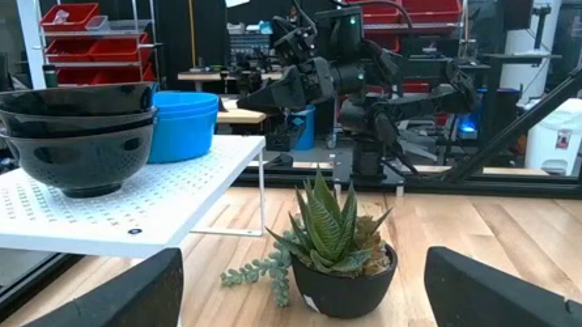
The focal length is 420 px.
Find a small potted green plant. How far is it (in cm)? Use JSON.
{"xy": [340, 258], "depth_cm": 37.8}
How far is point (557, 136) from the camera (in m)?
3.498
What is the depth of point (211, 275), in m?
0.499
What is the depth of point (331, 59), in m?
0.658
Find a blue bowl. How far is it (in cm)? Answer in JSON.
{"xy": [183, 134], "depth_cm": 44.4}
